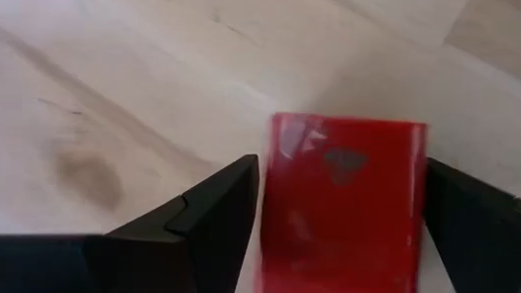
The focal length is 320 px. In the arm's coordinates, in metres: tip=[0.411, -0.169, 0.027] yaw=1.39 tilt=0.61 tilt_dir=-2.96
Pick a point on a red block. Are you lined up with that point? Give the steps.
Red block: at (341, 227)
Spot straight below the gripper: (338, 176)
Error right in the image ≈ 0.004 m
Error up in the image ≈ -0.015 m
Image right, in the arm's axes = (cos(yaw), sin(yaw)) = (cos(1.39), sin(1.39)) = (0.180, 0.984)
Image up, in the arm's axes = (-sin(yaw), cos(yaw)) = (-0.984, 0.180)
Move = error right × image right + error up × image up = 0.004 × (0.180, 0.984) + (-0.015) × (-0.984, 0.180) = (0.015, 0.001) m
Goal = tip + move = (0.411, -0.169) + (0.015, 0.001) = (0.426, -0.168) m
Length of the move = √(0.015² + 0.001²) = 0.015 m
Lined up (within 0.02 m)? 0.015 < 0.02, so yes
